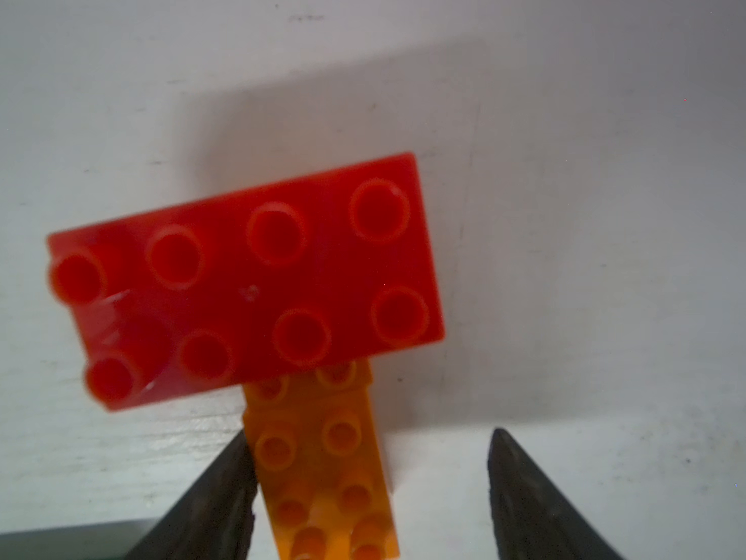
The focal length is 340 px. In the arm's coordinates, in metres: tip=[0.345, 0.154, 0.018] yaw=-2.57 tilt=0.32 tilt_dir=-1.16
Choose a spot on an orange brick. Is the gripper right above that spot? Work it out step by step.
Orange brick: at (325, 457)
Where the gripper would land: (369, 447)
Offset right in the picture ≈ -0.011 m
Offset up in the picture ≈ 0.006 m, ignoring height (the point only appears below the landing spot because of the viewpoint)
Picture right, in the arm's axes = (cos(yaw), sin(yaw)) = (cos(-2.57), sin(-2.57)) = (-0.841, -0.541)
Picture up, in the arm's axes = (-sin(yaw), cos(yaw)) = (0.541, -0.841)
Move = offset right × picture right + offset up × picture up = -0.011 × (-0.841, -0.541) + 0.006 × (0.541, -0.841) = (0.012, 0.001) m
Goal = tip + move = (0.345, 0.154) + (0.012, 0.001) = (0.357, 0.155) m
Distance to move = √(0.012² + 0.001²) = 0.012 m
Lined up (within 0.02 m)? 0.012 < 0.02, so yes
